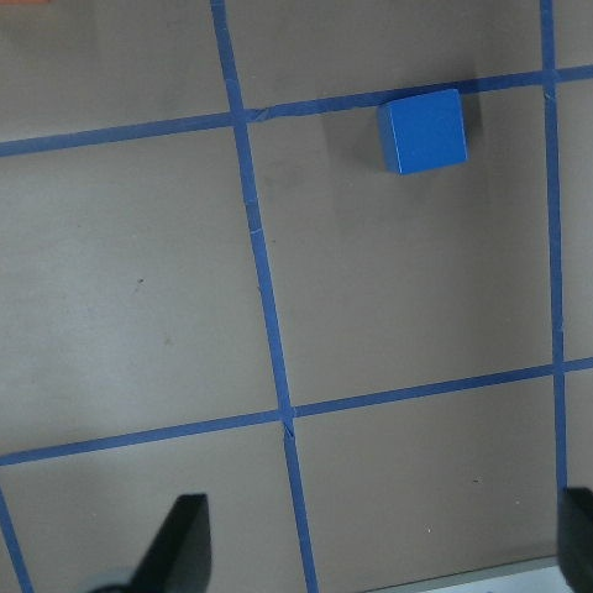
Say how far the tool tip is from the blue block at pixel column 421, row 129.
11.6 in
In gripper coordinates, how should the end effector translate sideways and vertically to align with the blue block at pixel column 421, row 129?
1.7 in to the right / 5.9 in up
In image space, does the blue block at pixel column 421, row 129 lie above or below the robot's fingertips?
above
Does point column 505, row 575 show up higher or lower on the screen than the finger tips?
lower
